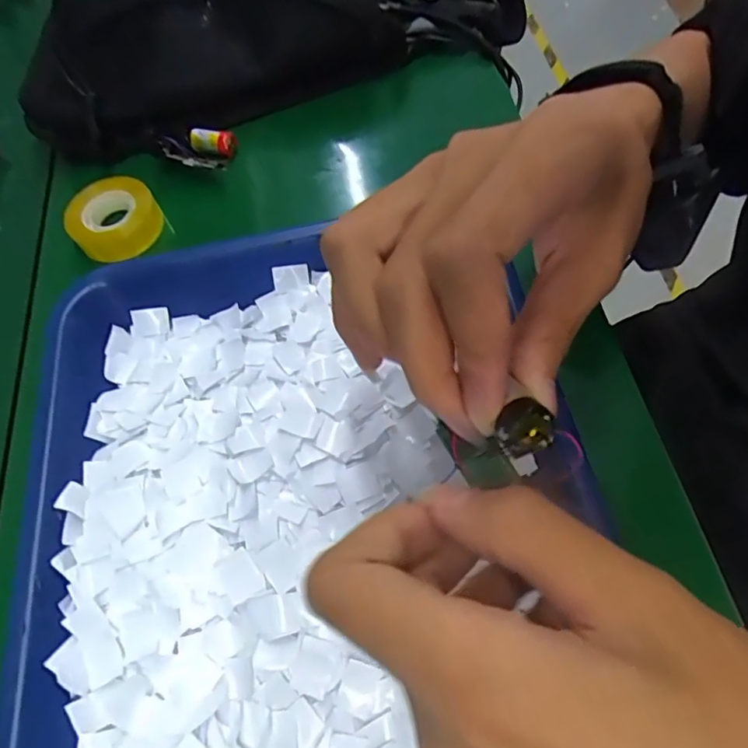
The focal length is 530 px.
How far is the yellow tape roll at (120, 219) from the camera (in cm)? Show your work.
Opposite edges: (63, 220), (165, 220)
Physical span ≈ 6.8 cm
Apparent span = 165 − 63 = 102 px
Depth = focal length × physical span ÷ apparent span = 530 × 6.8 ÷ 102 = 35.3 cm
